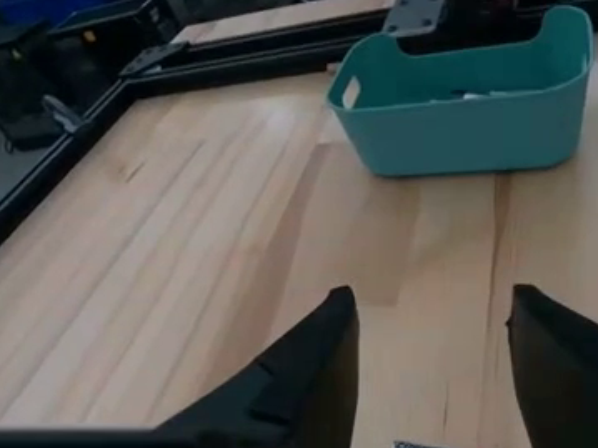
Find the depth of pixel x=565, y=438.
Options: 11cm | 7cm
7cm
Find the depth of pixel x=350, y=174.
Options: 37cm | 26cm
37cm
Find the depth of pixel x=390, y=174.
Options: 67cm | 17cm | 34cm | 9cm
34cm
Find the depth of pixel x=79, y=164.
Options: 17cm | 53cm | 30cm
53cm
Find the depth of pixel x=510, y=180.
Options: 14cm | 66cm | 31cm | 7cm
31cm
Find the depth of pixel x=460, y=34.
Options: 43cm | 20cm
43cm
